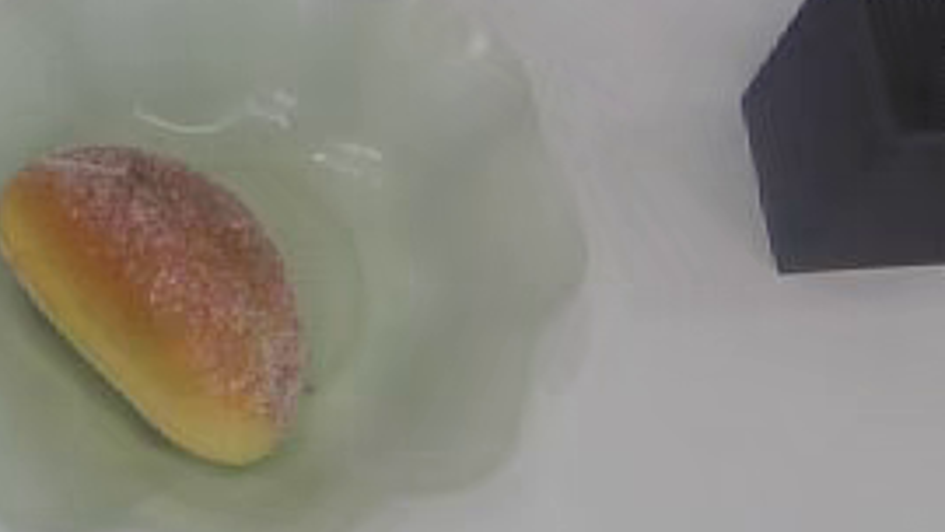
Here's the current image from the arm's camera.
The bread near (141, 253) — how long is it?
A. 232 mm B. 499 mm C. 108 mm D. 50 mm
C.

